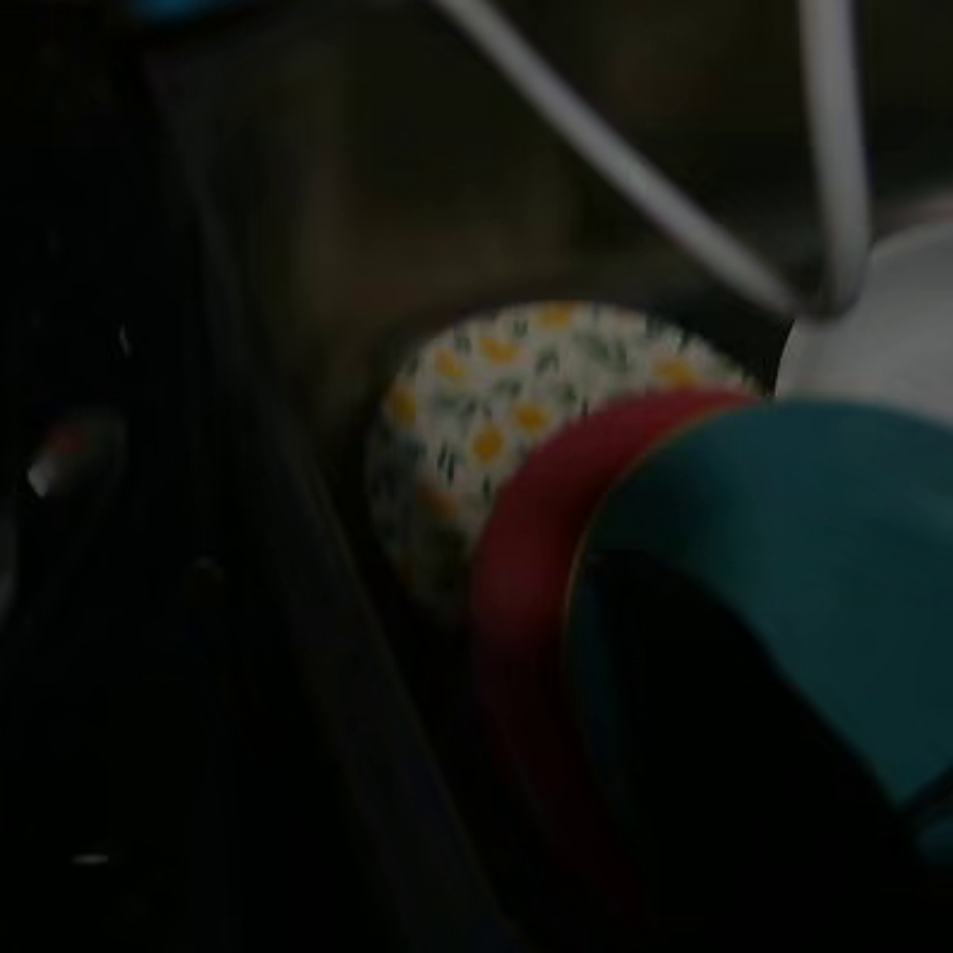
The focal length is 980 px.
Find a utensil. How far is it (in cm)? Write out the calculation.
Location: (507, 378)
Edges: (378, 532), (650, 315)
Size in pixels = √((650 - 378)² + (532 - 315)²) = 348 px
True size ≈ 16.0 cm
Distance from the camera = focal length × true size / size in pixels = 980 × 16.0 / 348 = 45.1 cm
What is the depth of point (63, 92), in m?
0.284
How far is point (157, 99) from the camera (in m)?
0.283
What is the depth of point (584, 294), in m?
0.464
